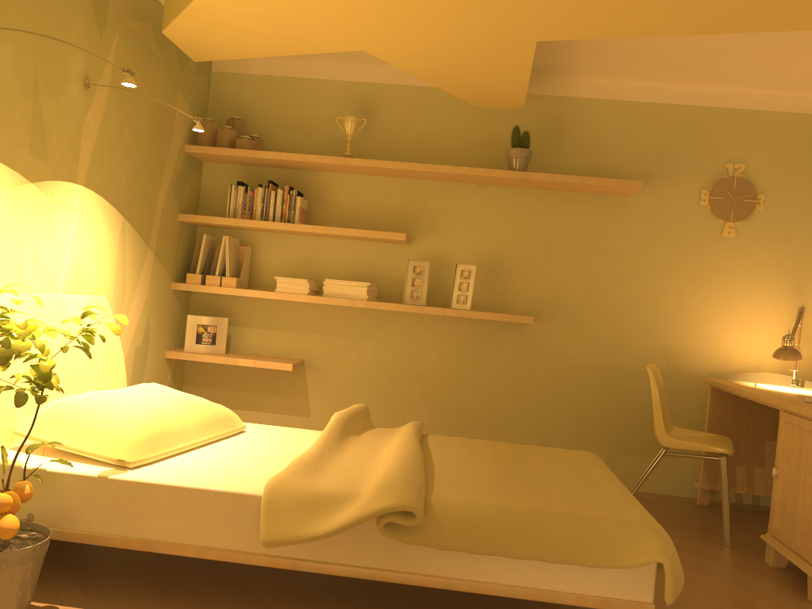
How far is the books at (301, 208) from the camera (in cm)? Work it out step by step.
Edge pixels: (302, 196), (300, 224)
True size ≈ 16.0 cm
Apparent size = √((302 − 300)² + (224 − 196)²) = 28 px
Focal length ≈ 700 px
Depth = focal length × true size / apparent size = 700 × 16.0 / 28 = 400.0 cm
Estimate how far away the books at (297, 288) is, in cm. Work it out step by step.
Edge pixels: (276, 287), (318, 289)
True size ≈ 25.3 cm
Apparent size = √((318 − 276)² + (289 − 287)²) = 42 px
Depth = focal length × true size / apparent size = 700 × 25.3 / 42 = 421.7 cm
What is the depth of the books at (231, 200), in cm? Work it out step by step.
Edge pixels: (233, 184), (230, 217)
True size ≈ 20.3 cm
Apparent size = √((233 − 230)² + (217 − 184)²) = 33 px
Depth = focal length × true size / apparent size = 700 × 20.3 / 33 = 430.6 cm
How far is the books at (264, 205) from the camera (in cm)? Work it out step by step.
Edge pixels: (266, 184), (263, 220)
True size ≈ 21.2 cm
Apparent size = √((266 − 263)² + (220 − 184)²) = 36 px
Depth = focal length × true size / apparent size = 700 × 21.2 / 36 = 412.2 cm
